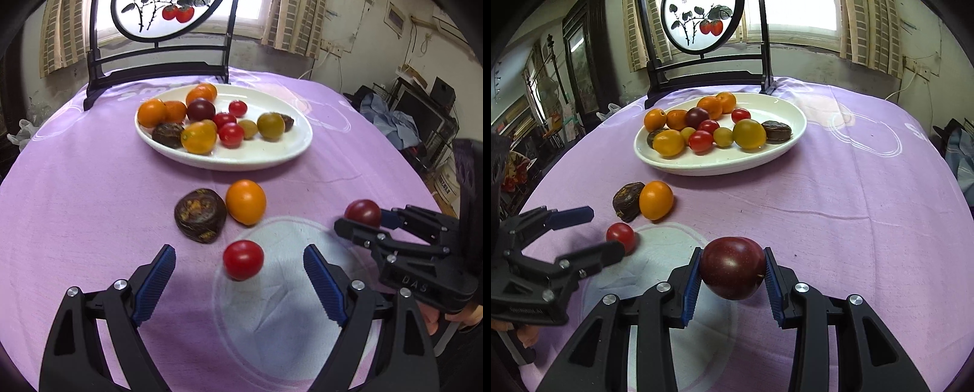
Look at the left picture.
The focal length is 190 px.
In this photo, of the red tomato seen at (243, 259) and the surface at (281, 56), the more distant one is the surface at (281, 56).
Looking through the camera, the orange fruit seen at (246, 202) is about 6.0 in away.
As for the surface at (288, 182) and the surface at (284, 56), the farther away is the surface at (284, 56).
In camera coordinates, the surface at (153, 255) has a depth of 5.3 in.
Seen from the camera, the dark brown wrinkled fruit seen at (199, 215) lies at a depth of 5.6 in.
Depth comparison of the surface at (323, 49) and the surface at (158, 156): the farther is the surface at (323, 49).
